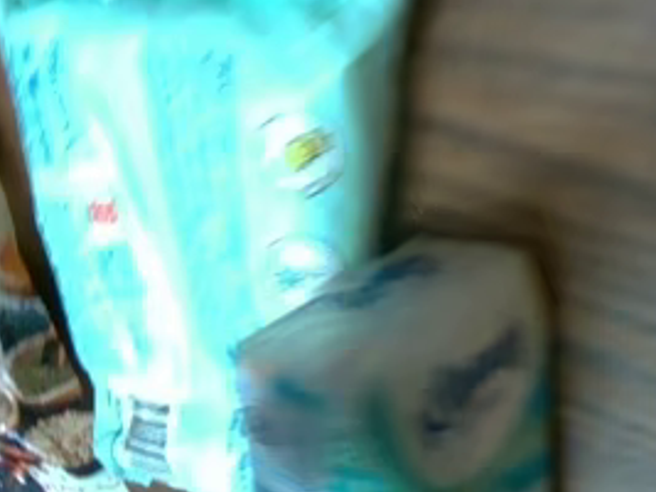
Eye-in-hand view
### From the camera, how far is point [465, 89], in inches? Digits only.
5.0

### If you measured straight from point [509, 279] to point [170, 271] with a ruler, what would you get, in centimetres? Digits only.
6.1

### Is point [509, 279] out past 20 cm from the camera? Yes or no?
No

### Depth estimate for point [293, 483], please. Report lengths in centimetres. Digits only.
10.7

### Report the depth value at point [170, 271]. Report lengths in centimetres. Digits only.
14.6

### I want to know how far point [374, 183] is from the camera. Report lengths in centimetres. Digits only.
12.6

